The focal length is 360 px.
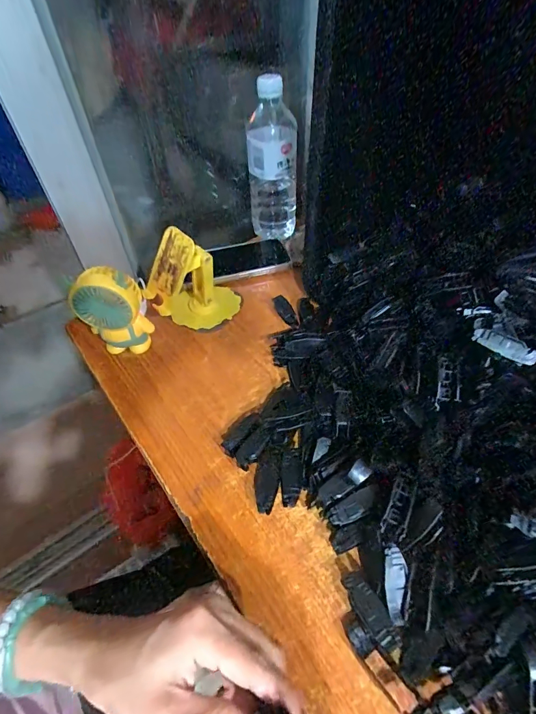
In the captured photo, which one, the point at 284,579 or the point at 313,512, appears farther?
the point at 313,512

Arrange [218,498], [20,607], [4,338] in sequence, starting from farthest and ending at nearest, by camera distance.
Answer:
[4,338]
[218,498]
[20,607]

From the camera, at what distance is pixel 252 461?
33.7 cm

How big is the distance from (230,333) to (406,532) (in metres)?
0.291

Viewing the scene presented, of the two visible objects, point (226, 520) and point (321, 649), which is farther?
point (226, 520)

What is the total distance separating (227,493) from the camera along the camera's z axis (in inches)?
12.66

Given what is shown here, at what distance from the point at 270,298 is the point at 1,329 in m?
1.326

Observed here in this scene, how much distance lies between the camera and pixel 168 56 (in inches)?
12.18

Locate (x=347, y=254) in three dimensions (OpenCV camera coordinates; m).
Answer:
(0.095, -0.122, 0.432)

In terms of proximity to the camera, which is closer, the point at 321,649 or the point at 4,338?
the point at 321,649

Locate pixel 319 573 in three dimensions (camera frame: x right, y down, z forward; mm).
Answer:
(39, 166, 279)

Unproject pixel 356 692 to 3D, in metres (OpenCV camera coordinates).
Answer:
(0.057, 0.216, 0.234)

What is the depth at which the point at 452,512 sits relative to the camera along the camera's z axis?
0.261 metres

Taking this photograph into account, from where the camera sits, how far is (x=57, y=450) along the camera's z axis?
111.9cm

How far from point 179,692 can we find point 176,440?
7.80 inches

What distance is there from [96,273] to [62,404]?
37.91 inches

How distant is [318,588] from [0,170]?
1.902 meters

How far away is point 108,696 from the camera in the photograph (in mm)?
193

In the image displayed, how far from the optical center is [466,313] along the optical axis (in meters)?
0.334

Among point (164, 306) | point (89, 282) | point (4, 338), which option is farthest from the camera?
point (4, 338)

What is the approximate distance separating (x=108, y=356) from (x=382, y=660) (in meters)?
0.386

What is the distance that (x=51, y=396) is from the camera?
1.199m

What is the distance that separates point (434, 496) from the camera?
269 mm
